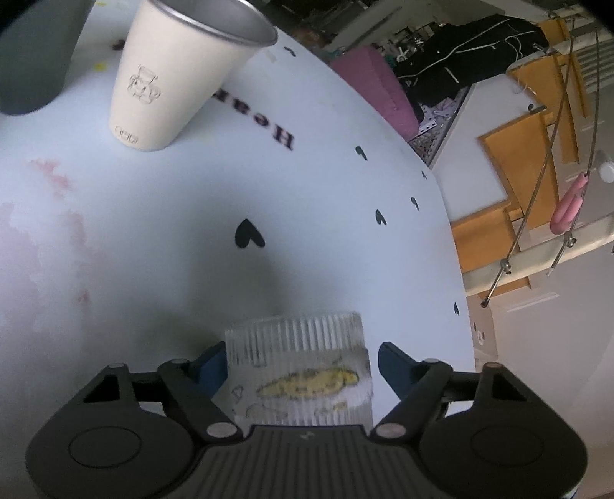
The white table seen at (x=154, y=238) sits 14.6 cm from the camera.
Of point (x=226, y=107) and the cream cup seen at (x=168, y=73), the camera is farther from point (x=226, y=107).
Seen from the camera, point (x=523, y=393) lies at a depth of 6.6 cm.
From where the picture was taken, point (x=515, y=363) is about 85.9 cm away.
